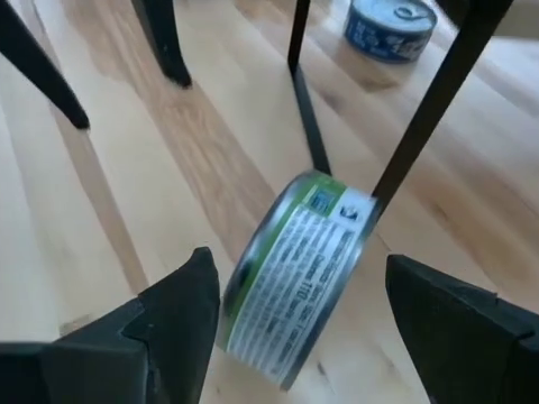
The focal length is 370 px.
- Euclidean distance to the green-labelled can located at column 297, row 269 from fingertips: 0.004 m
